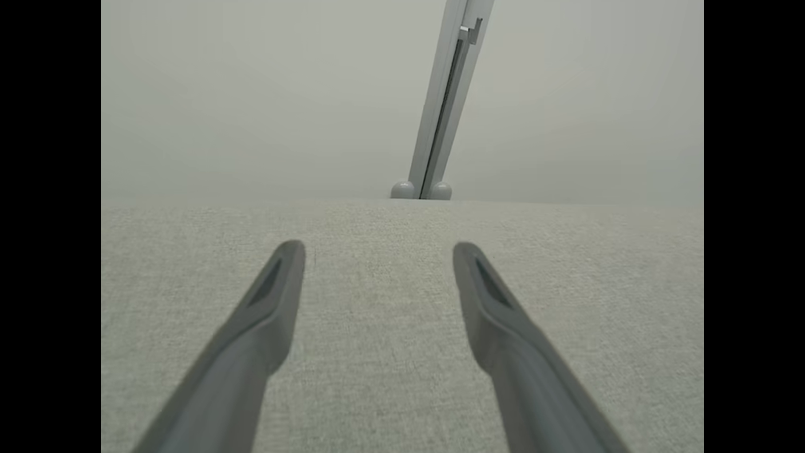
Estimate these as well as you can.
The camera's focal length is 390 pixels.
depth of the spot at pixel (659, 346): 0.234 m
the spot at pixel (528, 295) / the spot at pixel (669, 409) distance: 0.092 m
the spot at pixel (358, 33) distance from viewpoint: 0.517 m
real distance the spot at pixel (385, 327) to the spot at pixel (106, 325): 0.137 m
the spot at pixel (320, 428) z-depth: 0.158 m
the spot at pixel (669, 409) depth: 0.196 m
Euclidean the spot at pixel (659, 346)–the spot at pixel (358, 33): 0.482 m
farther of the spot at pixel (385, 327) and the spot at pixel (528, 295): the spot at pixel (528, 295)
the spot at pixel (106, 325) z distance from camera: 0.182 m
